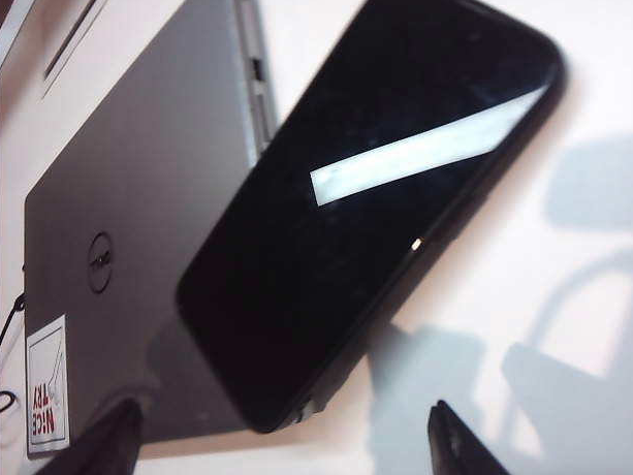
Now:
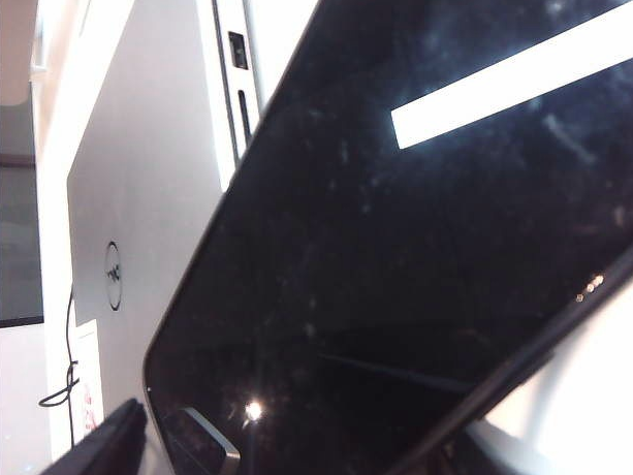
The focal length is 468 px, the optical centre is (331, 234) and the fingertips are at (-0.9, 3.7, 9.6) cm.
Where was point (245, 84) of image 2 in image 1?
[264, 91]
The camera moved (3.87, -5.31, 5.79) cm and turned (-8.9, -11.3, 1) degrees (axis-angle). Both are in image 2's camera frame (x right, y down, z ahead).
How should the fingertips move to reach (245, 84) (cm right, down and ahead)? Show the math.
Match in image 1: (264, 91)
Lens distortion: small
Without the rotation = (264, 91) rotated by (8.9, 11.3, -1) degrees = (352, 9)
Disparity in x = 352 − 245 = 107 px
Pixels from centre = 352 − 331 = 21 px
Depth = (focal length × move right − pixels from centre × move ahead) / disparity = (468 × 3.87 − 21 × 5.79) / 107 = (1811.16 − 121.59) / 107 = 1689.57 / 107 = 15.8 cm
Right of the camera = (x − centre x) × depth / focal length = (245 − 331) × 15.8 / 468 = -2.9 cm
Down from the camera = (y − centre y) × depth / focal length = (84 − 234) × 15.8 / 468 = -5.1 cm
From the fingertips = (right, down, depth) − fingertips = (-2.9, -5.1, 15.8) − (-0.9, 3.7, 9.6) = (-2.0, -8.8, 6.2) cm
Between the fingers? no
